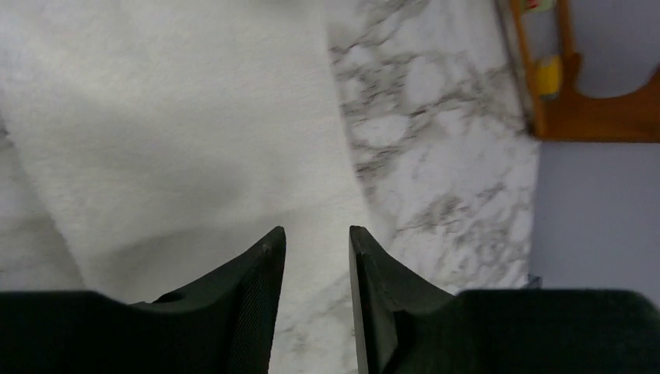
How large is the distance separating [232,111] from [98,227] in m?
0.084

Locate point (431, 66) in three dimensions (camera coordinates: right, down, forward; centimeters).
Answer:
(9.3, -11.7, 31.6)

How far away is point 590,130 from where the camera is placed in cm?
47.3

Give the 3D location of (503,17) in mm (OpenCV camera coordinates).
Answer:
(211, -216, 415)

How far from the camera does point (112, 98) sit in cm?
14.3

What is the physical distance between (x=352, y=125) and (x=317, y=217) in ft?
0.239

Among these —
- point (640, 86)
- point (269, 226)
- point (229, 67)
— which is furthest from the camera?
point (640, 86)

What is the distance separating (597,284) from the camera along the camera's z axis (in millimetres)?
592

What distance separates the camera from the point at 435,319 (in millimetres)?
43

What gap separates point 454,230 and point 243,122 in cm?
29.1

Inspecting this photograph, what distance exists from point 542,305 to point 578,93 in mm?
627

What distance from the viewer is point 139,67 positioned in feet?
0.490

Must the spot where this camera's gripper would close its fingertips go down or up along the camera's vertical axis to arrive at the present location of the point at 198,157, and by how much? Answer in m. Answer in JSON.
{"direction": "up", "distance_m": 0.036}

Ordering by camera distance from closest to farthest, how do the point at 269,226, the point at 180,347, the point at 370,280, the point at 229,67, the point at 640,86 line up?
the point at 180,347 < the point at 370,280 < the point at 229,67 < the point at 269,226 < the point at 640,86

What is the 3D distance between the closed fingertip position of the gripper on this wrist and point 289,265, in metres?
0.085

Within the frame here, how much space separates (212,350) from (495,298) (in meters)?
0.050

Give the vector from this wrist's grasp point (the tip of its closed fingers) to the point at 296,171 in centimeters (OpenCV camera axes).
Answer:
(-1.6, -3.1, 7.0)

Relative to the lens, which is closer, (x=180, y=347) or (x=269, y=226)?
(x=180, y=347)

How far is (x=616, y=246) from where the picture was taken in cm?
56.2

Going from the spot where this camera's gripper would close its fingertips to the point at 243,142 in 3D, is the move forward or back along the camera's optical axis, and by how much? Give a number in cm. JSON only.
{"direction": "forward", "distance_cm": 4.1}

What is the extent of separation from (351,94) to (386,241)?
0.131 m

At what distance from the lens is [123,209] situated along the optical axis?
15.2 centimetres

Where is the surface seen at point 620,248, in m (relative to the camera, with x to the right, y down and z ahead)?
(0.481, 0.096, 0.559)

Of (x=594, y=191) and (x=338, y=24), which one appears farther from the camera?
(x=594, y=191)

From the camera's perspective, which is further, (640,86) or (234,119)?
(640,86)

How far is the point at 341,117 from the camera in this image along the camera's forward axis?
241mm

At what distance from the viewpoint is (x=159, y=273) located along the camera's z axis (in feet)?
0.549
